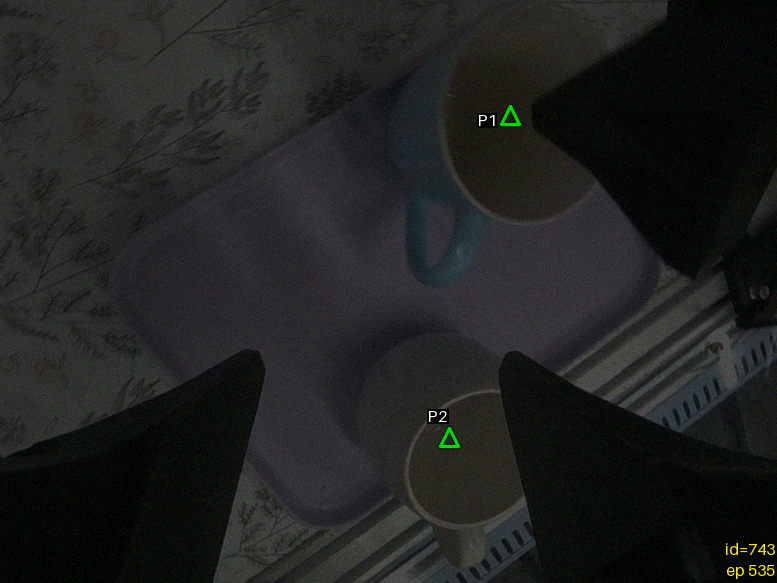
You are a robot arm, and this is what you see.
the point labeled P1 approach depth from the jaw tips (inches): 5
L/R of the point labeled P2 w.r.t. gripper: right
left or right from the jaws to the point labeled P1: right
